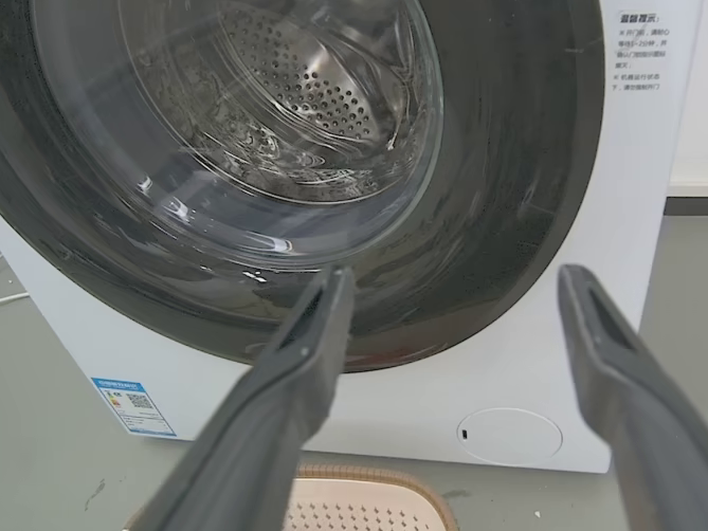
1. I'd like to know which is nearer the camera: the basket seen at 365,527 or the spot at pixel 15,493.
The closer one is the basket seen at 365,527.
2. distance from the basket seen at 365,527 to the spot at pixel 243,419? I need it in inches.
About 19.8 inches apart.
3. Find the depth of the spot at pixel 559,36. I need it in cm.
It's roughly 25.8 centimetres from the lens.
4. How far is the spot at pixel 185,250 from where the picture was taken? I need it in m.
That's 0.487 metres.
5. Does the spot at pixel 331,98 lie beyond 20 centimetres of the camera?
Yes
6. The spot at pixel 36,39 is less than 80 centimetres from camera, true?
Yes
